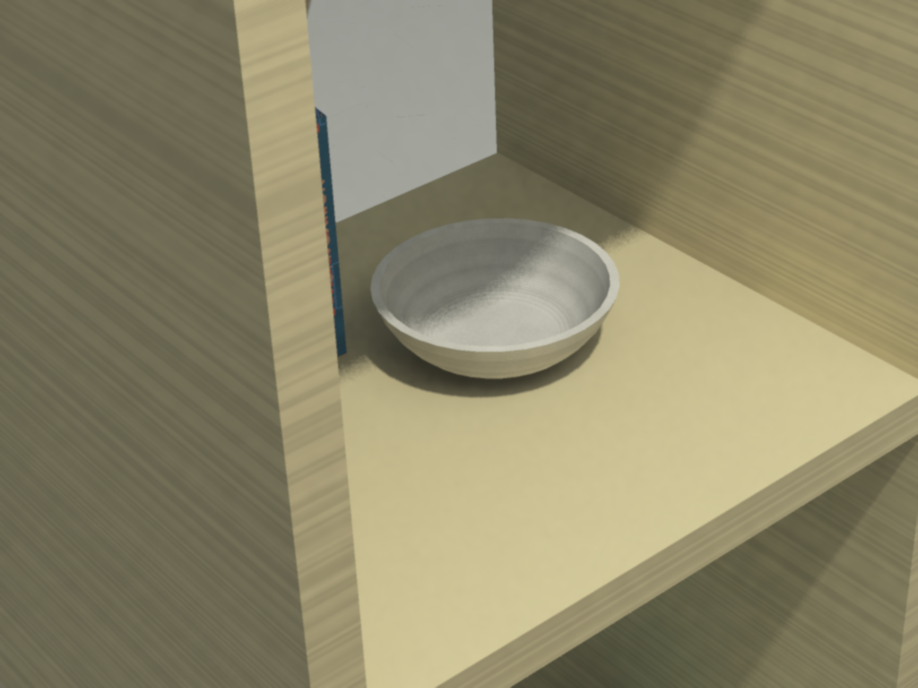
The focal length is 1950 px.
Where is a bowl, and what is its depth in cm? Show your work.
Position in the image: (495, 295)
Edges: (372, 298), (615, 298)
Apparent span = 615 - 372 = 243 px
Real span: about 7.7 cm
Depth = focal length * real span / apparent span = 1950 * 7.7 / 243 = 61.8 cm
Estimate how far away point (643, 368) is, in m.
0.626
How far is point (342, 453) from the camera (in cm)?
44.8
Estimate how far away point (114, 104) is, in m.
0.434
